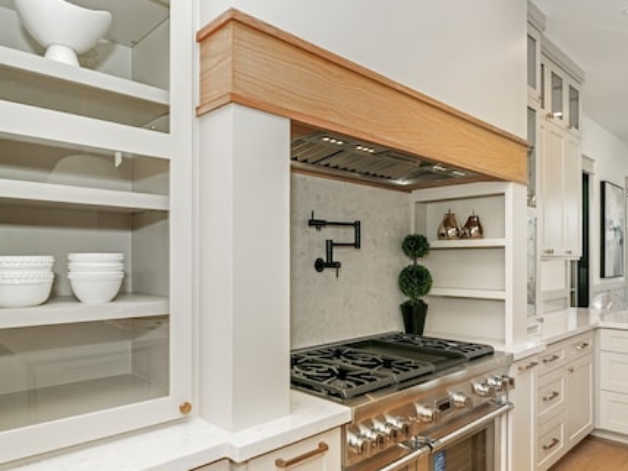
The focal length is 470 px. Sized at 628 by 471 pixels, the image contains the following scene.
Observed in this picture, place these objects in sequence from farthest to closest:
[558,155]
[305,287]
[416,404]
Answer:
1. [558,155]
2. [305,287]
3. [416,404]

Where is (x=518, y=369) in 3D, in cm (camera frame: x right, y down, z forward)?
(104, 68, 237)

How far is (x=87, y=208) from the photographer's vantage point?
126cm

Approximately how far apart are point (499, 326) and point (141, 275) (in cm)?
197

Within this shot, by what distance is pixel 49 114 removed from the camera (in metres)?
1.12

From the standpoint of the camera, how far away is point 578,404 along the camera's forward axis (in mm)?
3195

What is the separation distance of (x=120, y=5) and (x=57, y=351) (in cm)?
96

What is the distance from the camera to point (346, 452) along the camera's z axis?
1454mm

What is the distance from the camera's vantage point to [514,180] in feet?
8.10

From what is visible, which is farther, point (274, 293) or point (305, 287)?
point (305, 287)

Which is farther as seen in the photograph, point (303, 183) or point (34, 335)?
point (303, 183)

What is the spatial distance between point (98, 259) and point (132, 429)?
0.46 meters

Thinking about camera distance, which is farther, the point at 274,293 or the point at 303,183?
the point at 303,183

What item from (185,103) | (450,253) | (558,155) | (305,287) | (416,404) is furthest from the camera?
(558,155)

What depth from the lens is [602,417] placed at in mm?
3422

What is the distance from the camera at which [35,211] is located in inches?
46.8

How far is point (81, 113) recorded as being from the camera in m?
1.20

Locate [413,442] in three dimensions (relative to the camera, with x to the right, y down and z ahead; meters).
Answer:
(0.37, 0.77, 1.70)

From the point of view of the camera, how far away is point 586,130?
16.9ft

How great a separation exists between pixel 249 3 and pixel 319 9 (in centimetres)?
29

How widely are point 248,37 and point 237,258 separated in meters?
0.60

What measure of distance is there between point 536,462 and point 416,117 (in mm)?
2044

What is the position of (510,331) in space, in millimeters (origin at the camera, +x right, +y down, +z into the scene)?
(1009, 497, 2405)
